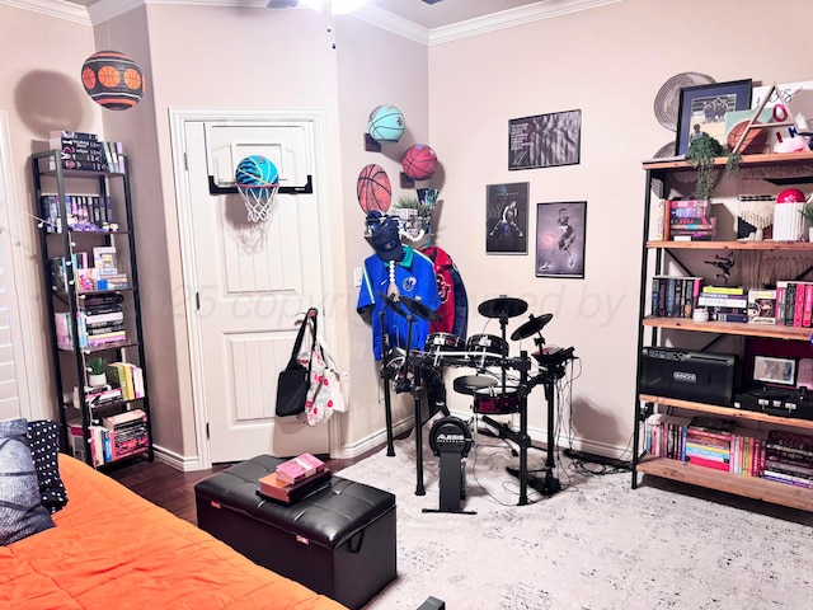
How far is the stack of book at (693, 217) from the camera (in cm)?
292.4
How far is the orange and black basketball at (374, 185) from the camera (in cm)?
376.2
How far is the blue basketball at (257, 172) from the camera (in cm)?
326.0
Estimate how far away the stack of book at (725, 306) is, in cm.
289.6
